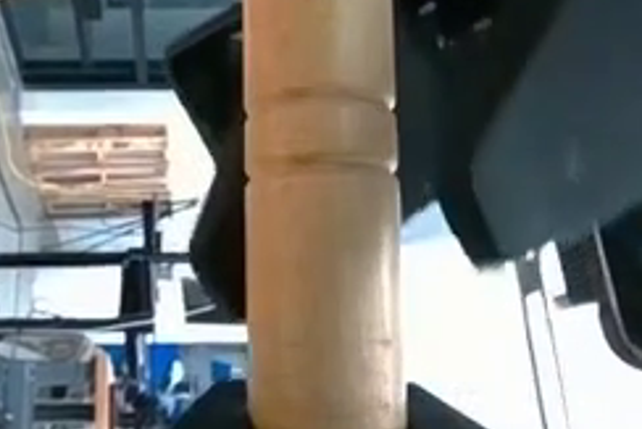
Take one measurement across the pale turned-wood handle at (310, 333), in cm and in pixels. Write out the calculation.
Real size ≈ 1.5 cm
Edges: (251, 335), (398, 331)
Size in the image = √((398 − 251)² + (335 − 331)²) = 147 px
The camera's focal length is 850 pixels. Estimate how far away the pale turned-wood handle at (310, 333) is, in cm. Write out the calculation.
Depth = focal length × real size / size in the image = 850 × 1.5 / 147 = 8.7 cm
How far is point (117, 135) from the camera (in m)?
5.73
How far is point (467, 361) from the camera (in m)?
4.14
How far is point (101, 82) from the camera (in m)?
5.62
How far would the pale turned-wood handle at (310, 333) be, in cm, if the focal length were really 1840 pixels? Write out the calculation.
Depth = focal length × real size / size in the image = 1840 × 1.5 / 147 = 18.8 cm
